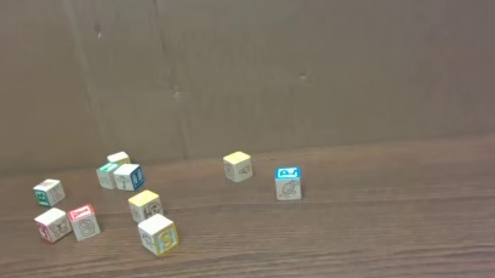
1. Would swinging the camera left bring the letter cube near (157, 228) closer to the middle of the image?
Yes.
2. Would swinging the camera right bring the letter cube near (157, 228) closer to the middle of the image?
No.
